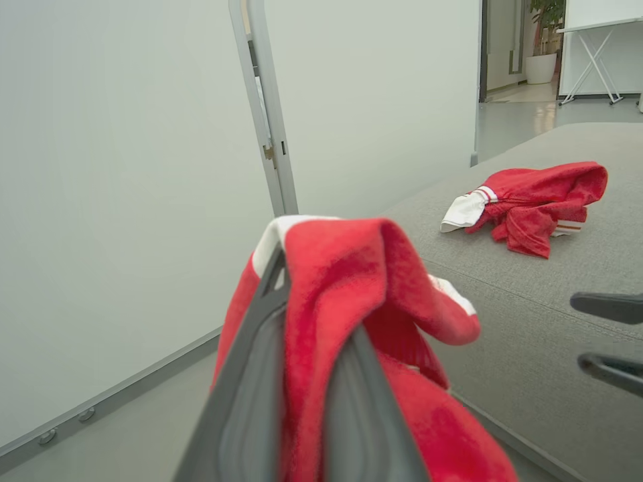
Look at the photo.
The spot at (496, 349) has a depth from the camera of 47 cm.
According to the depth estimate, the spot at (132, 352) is 72 cm from the camera.
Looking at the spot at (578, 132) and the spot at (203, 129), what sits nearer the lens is the spot at (203, 129).
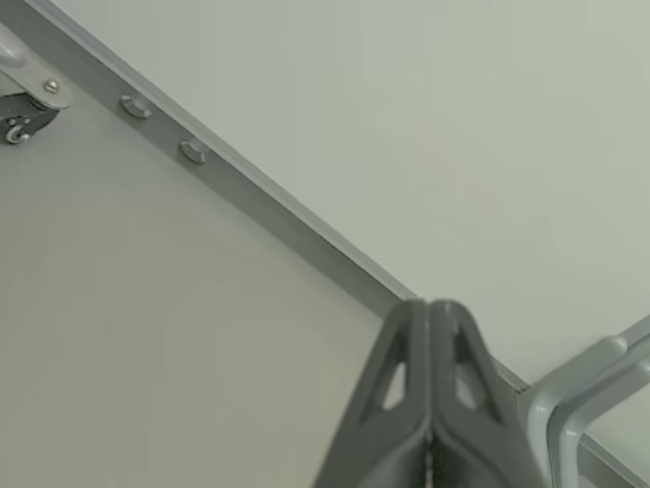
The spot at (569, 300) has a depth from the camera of 89 cm.
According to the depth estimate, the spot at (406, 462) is 8 cm from the camera.
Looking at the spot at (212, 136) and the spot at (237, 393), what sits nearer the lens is the spot at (237, 393).
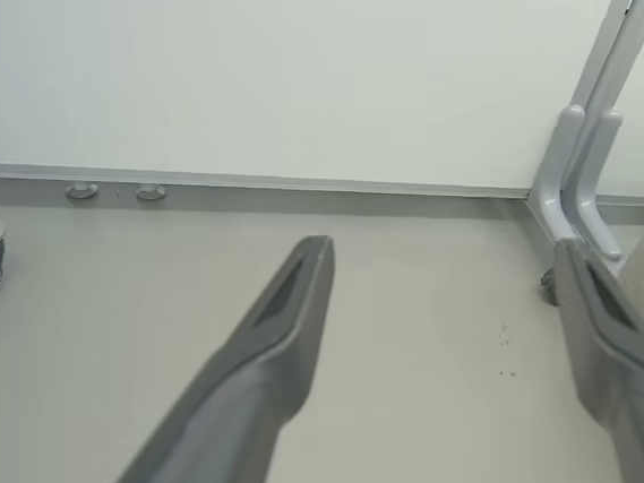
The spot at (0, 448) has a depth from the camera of 57 cm.
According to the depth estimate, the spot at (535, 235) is 88 cm from the camera.
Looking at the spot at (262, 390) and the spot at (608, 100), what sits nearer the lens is the spot at (262, 390).
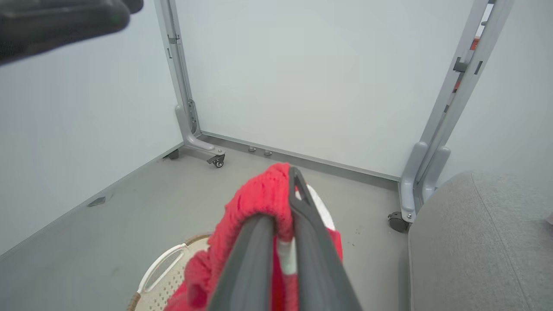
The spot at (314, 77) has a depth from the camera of 73 cm.
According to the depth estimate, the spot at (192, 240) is 47 cm from the camera.
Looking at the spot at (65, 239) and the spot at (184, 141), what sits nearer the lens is the spot at (65, 239).
